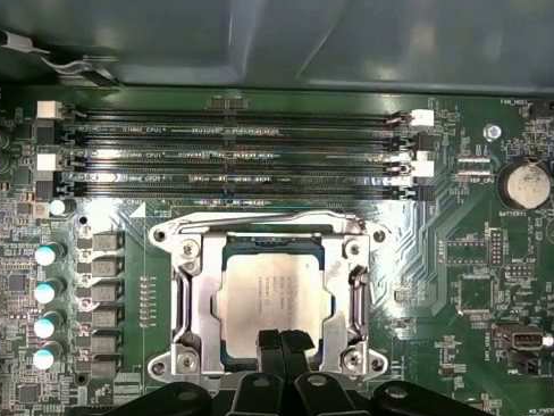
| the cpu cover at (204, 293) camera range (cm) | 18 |
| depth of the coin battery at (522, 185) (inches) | 8 |
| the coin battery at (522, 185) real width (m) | 0.02 |
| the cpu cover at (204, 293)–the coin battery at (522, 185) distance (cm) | 15 |
